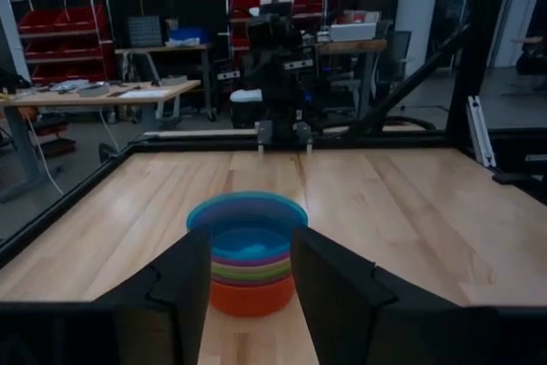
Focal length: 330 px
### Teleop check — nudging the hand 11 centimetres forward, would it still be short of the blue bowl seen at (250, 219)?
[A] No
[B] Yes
B

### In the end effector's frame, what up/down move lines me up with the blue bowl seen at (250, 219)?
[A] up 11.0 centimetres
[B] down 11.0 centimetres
B

